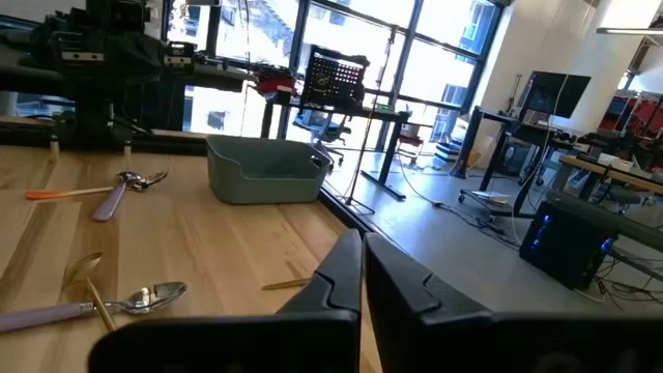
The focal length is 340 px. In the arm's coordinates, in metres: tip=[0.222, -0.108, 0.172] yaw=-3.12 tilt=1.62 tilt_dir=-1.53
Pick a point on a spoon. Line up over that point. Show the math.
Spoon: pixel (155, 296)
Spot straight below the gripper: below the image
Error right in the image ≈ -0.143 m
Error up in the image ≈ 0.164 m
Image right, in the arm's axes = (cos(yaw), sin(yaw)) = (cos(-3.12), sin(-3.12)) = (-1.000, -0.022)
Image up, in the arm's axes = (-sin(yaw), cos(yaw)) = (0.022, -1.000)
Move = error right × image right + error up × image up = -0.143 × (-1.000, -0.022) + 0.164 × (0.022, -1.000) = (0.147, -0.161) m
New position = tip + move = (0.222, -0.108) + (0.147, -0.161) = (0.369, -0.269) m
Length of the move = √(0.147² + (-0.161)²) = 0.218 m
Lined up before moving (within 0.02 m)? 0.218 ≥ 0.02, so no
